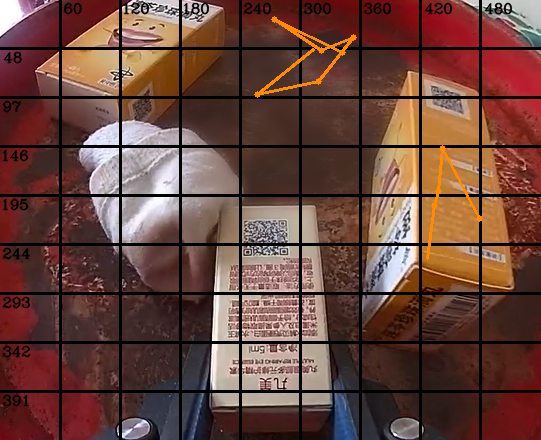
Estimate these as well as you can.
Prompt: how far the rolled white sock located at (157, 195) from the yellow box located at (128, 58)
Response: roughly 8.4 cm

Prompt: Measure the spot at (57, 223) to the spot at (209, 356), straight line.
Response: Estimated: 9.0 cm.

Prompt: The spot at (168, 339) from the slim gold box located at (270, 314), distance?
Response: About 4.4 cm apart.

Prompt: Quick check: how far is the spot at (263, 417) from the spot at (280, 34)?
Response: Around 21.9 cm, point to point.

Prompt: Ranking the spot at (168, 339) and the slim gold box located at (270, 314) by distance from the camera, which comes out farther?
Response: The spot at (168, 339) is farther.

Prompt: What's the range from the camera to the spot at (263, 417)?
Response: 9.6 cm.

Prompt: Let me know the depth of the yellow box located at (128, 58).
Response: Maybe 17.0 cm.

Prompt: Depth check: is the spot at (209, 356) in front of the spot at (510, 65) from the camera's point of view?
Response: yes

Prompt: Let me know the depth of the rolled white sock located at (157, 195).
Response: That's 12.1 cm.

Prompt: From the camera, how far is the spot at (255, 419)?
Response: I'd say 9.8 cm.

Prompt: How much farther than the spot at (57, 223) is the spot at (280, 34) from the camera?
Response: Roughly 9.1 cm.

